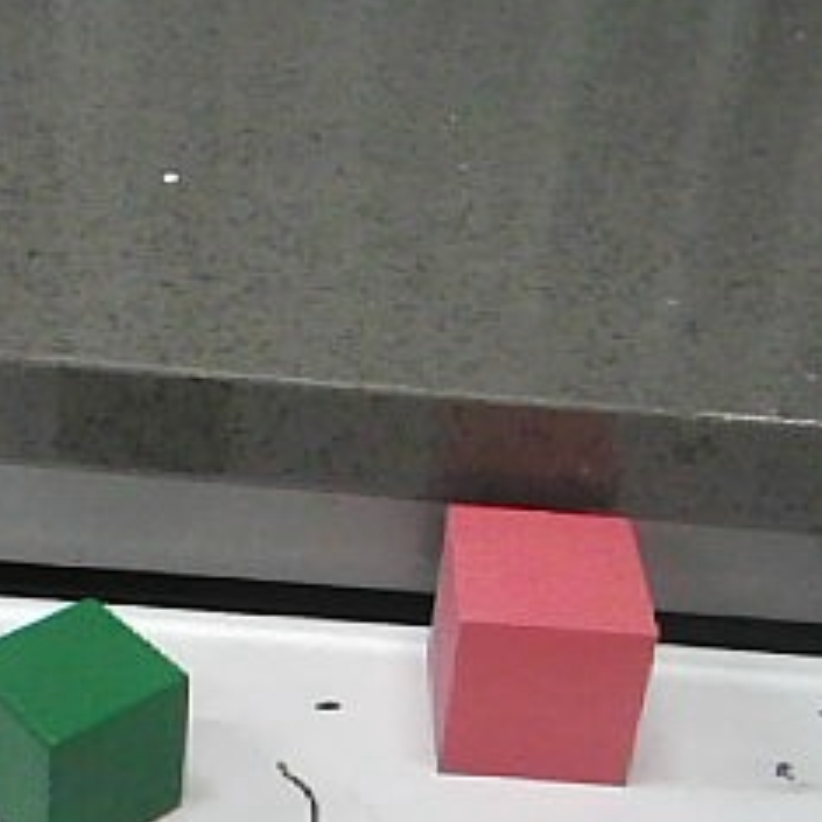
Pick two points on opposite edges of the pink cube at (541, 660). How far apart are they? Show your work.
Physical size ≈ 8.0 cm
Edges: (532, 779), (553, 517)
Apparent size = √((553 - 532)² + (779 - 517)²) = 263 px
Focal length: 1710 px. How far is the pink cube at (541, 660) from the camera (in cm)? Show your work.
Depth = focal length × physical size / apparent size = 1710 × 8.0 / 263 = 52.0 cm
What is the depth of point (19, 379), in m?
0.547
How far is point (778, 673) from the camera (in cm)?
58.4
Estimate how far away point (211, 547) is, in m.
0.583
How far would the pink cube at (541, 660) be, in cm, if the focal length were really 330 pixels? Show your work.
Depth = focal length × physical size / apparent size = 330 × 8.0 / 263 = 10.0 cm
